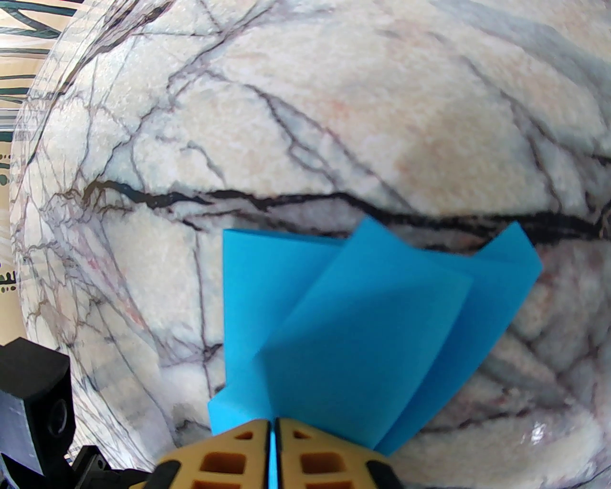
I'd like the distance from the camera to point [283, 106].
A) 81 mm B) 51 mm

A

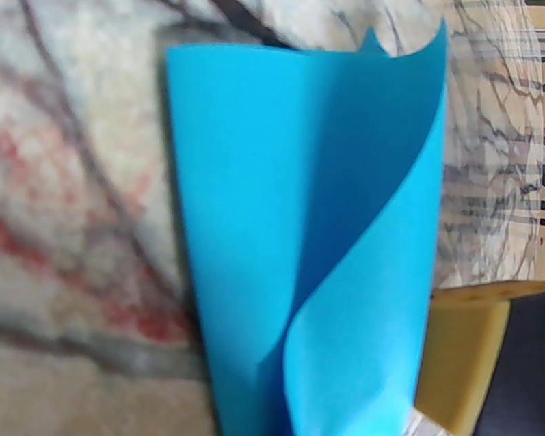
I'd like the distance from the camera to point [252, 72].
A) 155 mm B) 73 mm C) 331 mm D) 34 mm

B

